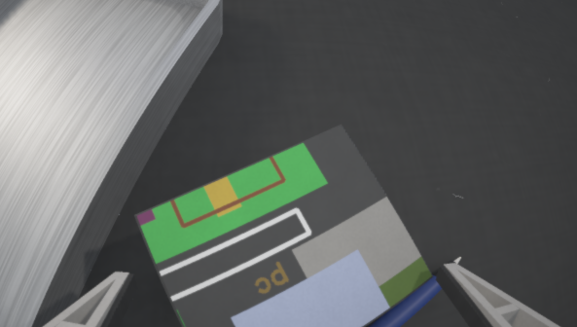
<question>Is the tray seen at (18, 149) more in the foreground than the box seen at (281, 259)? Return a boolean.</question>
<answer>false</answer>
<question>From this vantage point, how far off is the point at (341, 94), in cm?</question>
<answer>19.8 centimeters</answer>
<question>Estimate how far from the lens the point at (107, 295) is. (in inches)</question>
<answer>2.7 inches</answer>
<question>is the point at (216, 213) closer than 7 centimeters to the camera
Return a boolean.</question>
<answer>false</answer>
